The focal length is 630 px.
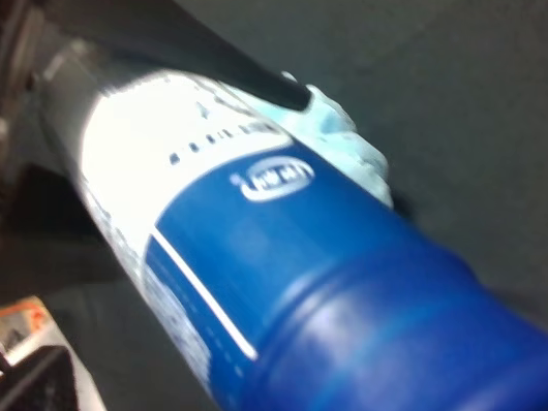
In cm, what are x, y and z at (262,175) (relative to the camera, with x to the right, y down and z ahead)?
(-0.2, -0.6, 11.4)

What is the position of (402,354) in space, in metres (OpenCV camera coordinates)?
(0.017, 0.019, 0.081)

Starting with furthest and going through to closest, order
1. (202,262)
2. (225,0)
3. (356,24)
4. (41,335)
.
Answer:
(41,335) → (225,0) → (356,24) → (202,262)

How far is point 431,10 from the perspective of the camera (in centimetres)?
34.8

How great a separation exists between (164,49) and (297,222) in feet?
0.245

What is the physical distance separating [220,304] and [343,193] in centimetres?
2.9

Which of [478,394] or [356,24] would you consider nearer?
[478,394]

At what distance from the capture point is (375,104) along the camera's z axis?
0.356 metres

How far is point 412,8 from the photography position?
353 mm

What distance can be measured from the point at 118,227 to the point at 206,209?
0.094ft

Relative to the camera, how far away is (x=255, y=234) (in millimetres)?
104

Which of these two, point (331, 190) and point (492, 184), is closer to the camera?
point (331, 190)

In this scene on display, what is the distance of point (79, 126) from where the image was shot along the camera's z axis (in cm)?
15.3

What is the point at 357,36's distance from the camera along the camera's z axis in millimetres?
366

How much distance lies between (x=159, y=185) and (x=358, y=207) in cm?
4.0

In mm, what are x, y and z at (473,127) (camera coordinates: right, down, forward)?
(106, -42, 333)

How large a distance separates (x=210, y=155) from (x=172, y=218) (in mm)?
14

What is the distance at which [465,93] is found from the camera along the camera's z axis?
1.102 ft

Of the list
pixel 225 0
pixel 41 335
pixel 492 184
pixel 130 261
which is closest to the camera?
pixel 130 261

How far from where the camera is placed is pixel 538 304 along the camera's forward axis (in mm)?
321

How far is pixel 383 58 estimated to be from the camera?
1.172 ft

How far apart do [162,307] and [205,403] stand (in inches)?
11.91
